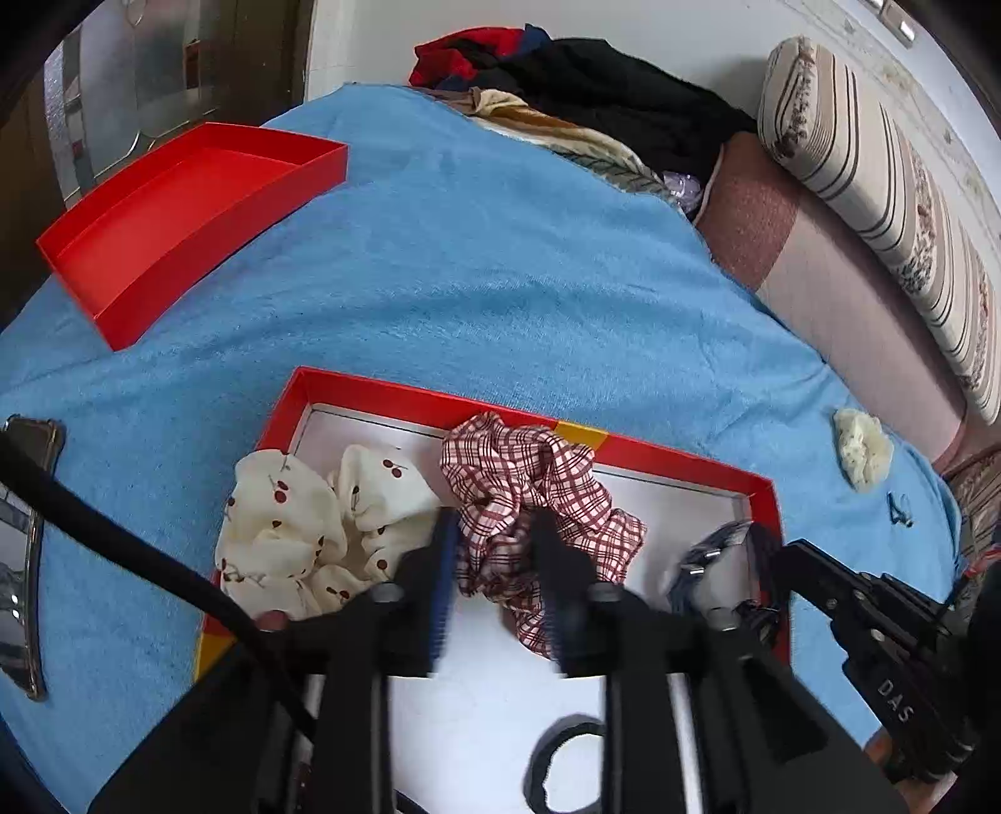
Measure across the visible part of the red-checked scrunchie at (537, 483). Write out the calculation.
Actual size: about 6.6 cm
Opposite edges: (459, 586), (593, 451)
Size in pixels = sqrt((593 - 459)^2 + (586 - 451)^2) = 190 px
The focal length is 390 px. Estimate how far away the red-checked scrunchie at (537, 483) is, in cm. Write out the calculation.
Distance = focal length * actual size / size in pixels = 390 * 6.6 / 190 = 13.5 cm
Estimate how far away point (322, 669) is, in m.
0.062
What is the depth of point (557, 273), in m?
0.251
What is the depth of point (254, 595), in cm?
7.3
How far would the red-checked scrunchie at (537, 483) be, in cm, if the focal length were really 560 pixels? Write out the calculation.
Distance = focal length * actual size / size in pixels = 560 * 6.6 / 190 = 19.5 cm
